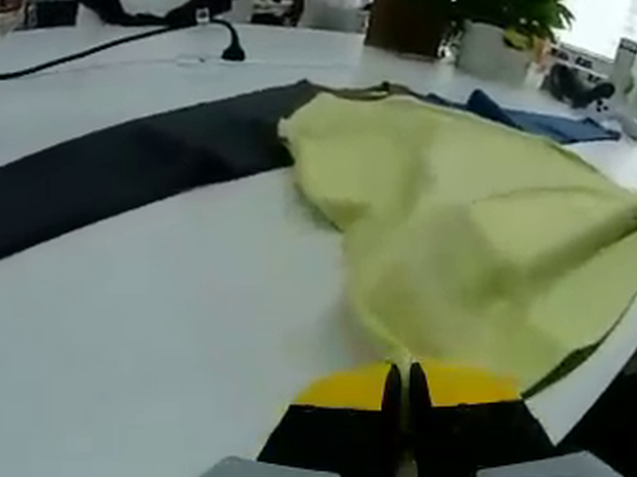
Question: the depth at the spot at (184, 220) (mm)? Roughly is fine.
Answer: About 205 millimeters.

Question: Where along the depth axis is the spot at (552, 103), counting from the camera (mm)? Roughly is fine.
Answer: About 719 millimeters.

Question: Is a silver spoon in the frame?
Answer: No.

